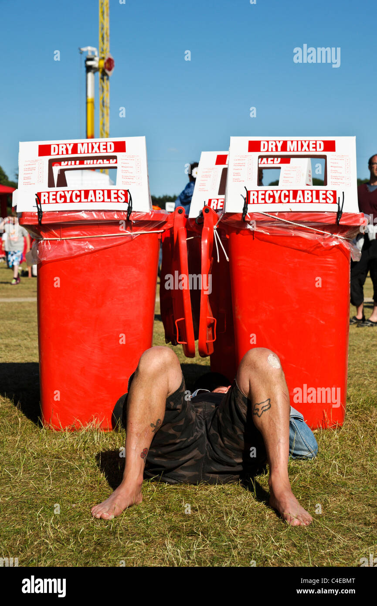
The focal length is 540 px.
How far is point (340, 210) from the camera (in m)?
2.96
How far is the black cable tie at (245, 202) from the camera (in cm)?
298.8
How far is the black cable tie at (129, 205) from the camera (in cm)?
299.8
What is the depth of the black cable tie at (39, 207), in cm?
297.9
